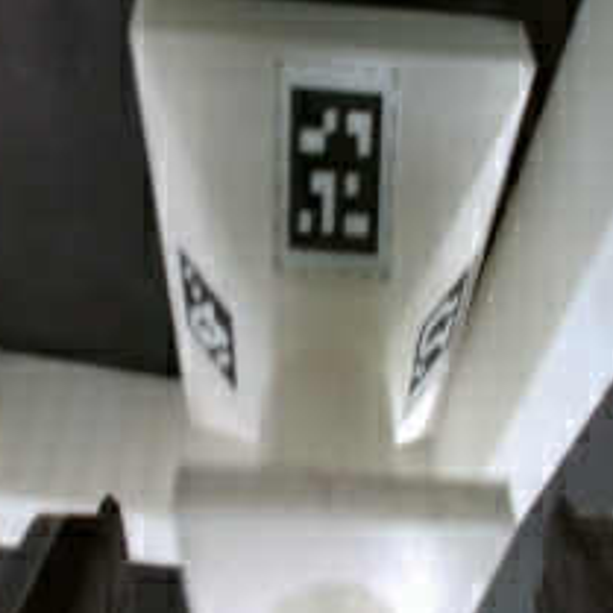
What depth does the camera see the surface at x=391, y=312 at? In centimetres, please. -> 10.9
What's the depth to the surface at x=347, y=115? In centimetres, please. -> 10.0
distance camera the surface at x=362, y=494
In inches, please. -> 3.1
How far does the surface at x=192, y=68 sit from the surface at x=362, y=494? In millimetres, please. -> 60
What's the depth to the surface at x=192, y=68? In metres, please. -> 0.098
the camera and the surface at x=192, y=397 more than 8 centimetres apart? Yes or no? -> yes
